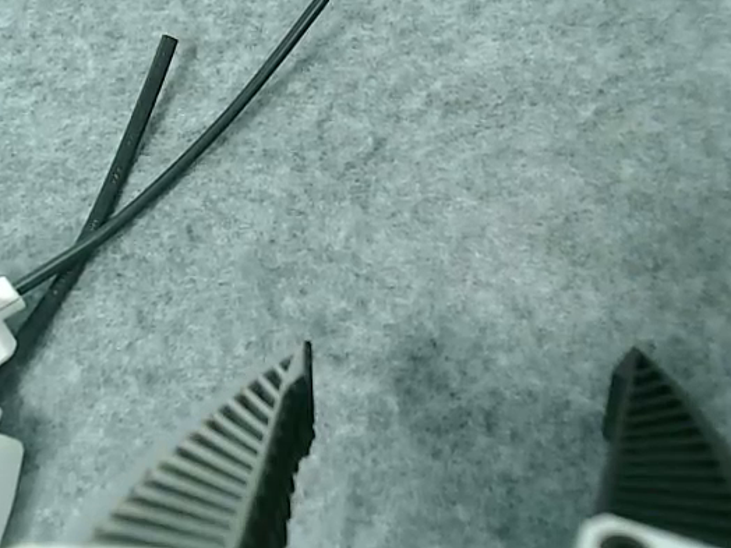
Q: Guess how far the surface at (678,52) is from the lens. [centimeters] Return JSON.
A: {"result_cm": 16.0}
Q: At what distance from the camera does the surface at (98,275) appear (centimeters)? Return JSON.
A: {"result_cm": 17.0}
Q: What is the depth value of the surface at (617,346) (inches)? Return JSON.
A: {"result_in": 5.6}
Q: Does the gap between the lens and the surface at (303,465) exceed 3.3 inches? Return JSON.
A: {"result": true}
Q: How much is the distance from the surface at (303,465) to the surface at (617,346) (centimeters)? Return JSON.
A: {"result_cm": 7.7}
